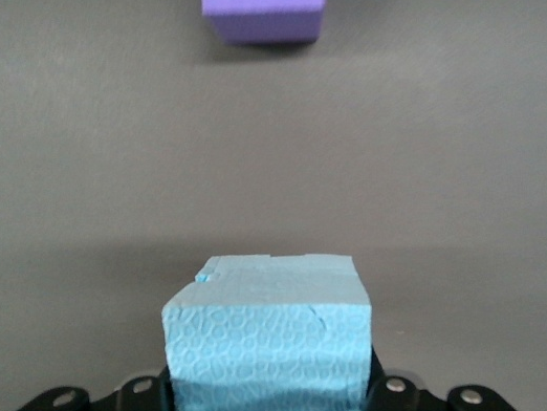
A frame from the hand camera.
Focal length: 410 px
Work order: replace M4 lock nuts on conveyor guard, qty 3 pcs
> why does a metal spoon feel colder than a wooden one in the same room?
Metal conducts heat away from your hand faster than wood does.
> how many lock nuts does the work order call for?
It calls for 3 pcs.
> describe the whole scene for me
The wrist camera sees a plain grey surface with soft shadows. A pale blue block with a bumpy, textured front face is between two black gripper fingers at the bottom. A purple block is partly cut off at the top of the frame.
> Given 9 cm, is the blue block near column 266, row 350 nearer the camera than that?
no
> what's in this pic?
A light blue textured block sits between the black gripper fingers, with part of a purple block at the top edge against a plain grey surface.
